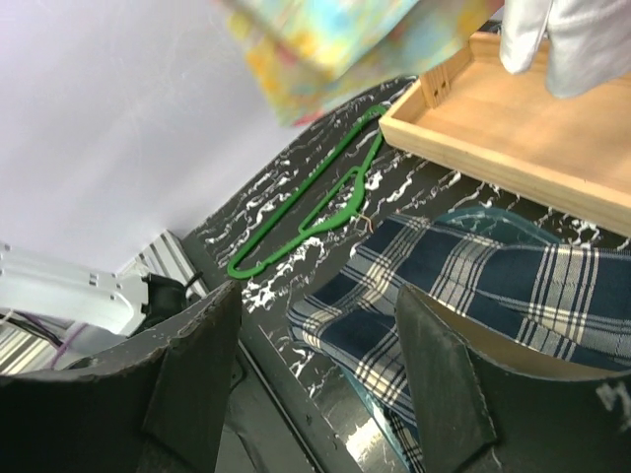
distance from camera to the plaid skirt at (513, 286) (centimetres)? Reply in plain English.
Looking through the camera, the plaid skirt at (513, 286) is about 31.3 cm away.
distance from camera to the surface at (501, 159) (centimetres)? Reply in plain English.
Looking through the camera, the surface at (501, 159) is about 49.8 cm away.
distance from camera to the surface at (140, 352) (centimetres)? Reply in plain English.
Looking through the camera, the surface at (140, 352) is about 8.2 cm away.
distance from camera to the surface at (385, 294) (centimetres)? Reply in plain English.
Looking through the camera, the surface at (385, 294) is about 39.3 cm away.
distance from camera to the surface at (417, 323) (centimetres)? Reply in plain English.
Looking through the camera, the surface at (417, 323) is about 11.5 cm away.
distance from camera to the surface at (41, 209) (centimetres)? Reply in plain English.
Looking through the camera, the surface at (41, 209) is about 65.7 cm away.
